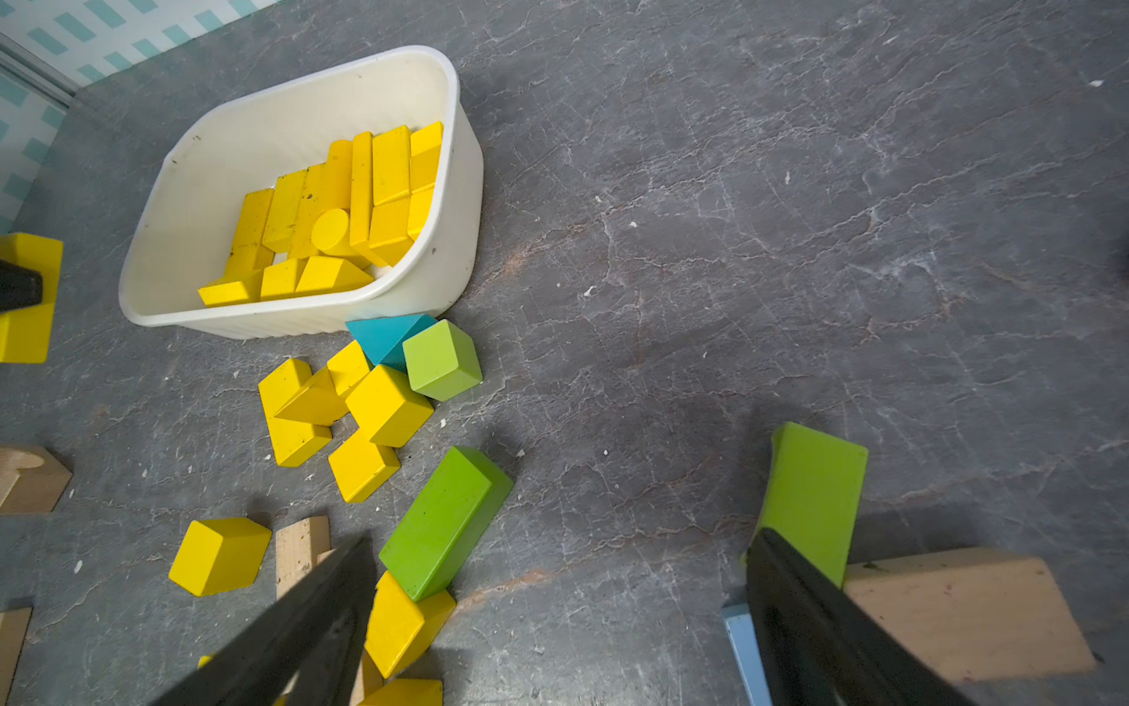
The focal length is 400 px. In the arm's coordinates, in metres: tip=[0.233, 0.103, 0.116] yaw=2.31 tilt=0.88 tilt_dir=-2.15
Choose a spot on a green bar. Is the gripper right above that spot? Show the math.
Green bar: at (813, 493)
Where the gripper would land: (621, 539)
Gap right in the picture: about 0.078 m
Gap up in the picture: about 0.018 m
Picture right, in the arm's axes = (cos(yaw), sin(yaw)) = (cos(2.31), sin(2.31)) = (-0.674, 0.739)
Picture up, in the arm's axes = (-sin(yaw), cos(yaw)) = (-0.739, -0.674)
Move = gap right * picture right + gap up * picture up = 0.078 * (-0.674, 0.739) + 0.018 * (-0.739, -0.674) = (-0.066, 0.046) m
New position = tip + move = (0.233, 0.103) + (-0.066, 0.046) = (0.167, 0.149) m
Length of the move = sqrt((-0.066)^2 + 0.046^2) = 0.080 m
Lined up (within 0.02 m)? 0.080 >= 0.02, so no
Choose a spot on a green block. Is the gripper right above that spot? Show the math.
Green block: at (441, 356)
Where the gripper would land: (621, 539)
Gap right in the picture: about -0.089 m
Gap up in the picture: about 0.084 m
Picture right, in the arm's axes = (cos(yaw), sin(yaw)) = (cos(2.31), sin(2.31)) = (-0.674, 0.739)
Picture up, in the arm's axes = (-sin(yaw), cos(yaw)) = (-0.739, -0.674)
Move = gap right * picture right + gap up * picture up = -0.089 * (-0.674, 0.739) + 0.084 * (-0.739, -0.674) = (-0.002, -0.122) m
New position = tip + move = (0.233, 0.103) + (-0.002, -0.122) = (0.231, -0.019) m
Length of the move = sqrt((-0.002)^2 + (-0.122)^2) = 0.122 m
Lined up (within 0.02 m)? 0.122 >= 0.02, so no
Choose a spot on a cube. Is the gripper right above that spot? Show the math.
Cube: at (221, 552)
Where the gripper would land: (621, 539)
Gap right in the picture: about -0.219 m
Gap up in the picture: about -0.010 m
Picture right, in the arm's axes = (cos(yaw), sin(yaw)) = (cos(2.31), sin(2.31)) = (-0.674, 0.739)
Picture up, in the arm's axes = (-sin(yaw), cos(yaw)) = (-0.739, -0.674)
Move = gap right * picture right + gap up * picture up = -0.219 * (-0.674, 0.739) + (-0.010) * (-0.739, -0.674) = (0.155, -0.155) m
New position = tip + move = (0.233, 0.103) + (0.155, -0.155) = (0.388, -0.052) m
Length of the move = sqrt(0.155^2 + (-0.155)^2) = 0.219 m
Lined up (within 0.02 m)? 0.219 >= 0.02, so no
